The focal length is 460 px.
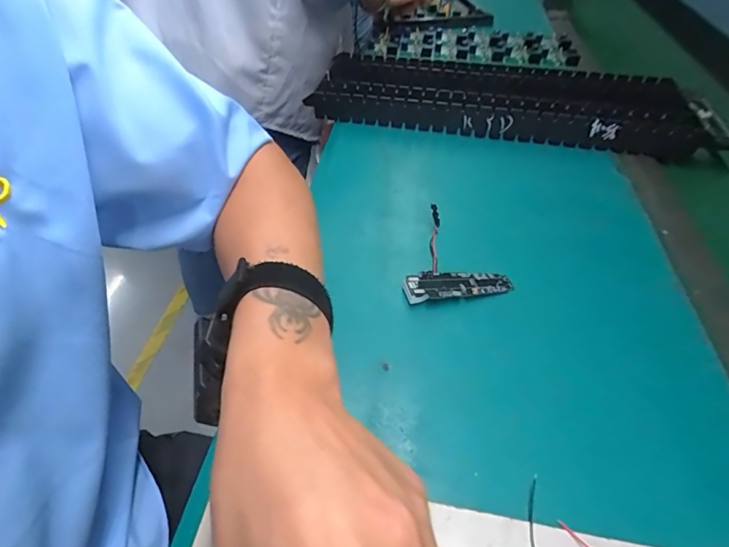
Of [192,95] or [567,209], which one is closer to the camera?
[192,95]

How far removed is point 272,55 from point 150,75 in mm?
368

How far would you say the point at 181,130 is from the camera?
0.279 meters

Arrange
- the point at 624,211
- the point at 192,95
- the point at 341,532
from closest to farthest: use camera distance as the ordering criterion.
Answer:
the point at 341,532 → the point at 192,95 → the point at 624,211

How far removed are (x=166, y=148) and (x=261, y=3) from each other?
1.197ft

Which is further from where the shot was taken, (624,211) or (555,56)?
(555,56)

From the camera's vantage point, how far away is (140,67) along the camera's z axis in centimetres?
26.1

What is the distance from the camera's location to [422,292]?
0.331m

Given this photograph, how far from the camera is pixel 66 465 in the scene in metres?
0.283

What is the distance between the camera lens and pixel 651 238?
394mm

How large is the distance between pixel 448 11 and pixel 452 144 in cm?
40.4

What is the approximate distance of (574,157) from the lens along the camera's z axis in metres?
0.490

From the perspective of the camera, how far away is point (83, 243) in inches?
9.97

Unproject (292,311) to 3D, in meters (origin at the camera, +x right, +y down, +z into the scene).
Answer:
(-0.038, 0.020, 0.236)

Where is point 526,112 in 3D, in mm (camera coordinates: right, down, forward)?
(166, -167, 494)

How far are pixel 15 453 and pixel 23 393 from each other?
0.126ft

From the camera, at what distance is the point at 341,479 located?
168mm

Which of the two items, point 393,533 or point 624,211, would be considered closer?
point 393,533

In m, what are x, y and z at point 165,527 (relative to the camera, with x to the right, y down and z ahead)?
(-0.180, 0.228, 0.396)

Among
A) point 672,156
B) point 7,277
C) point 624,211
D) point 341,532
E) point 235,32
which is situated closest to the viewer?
point 341,532

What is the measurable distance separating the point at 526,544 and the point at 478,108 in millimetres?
405

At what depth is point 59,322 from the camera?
10.02 inches

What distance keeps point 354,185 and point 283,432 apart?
32.4 cm
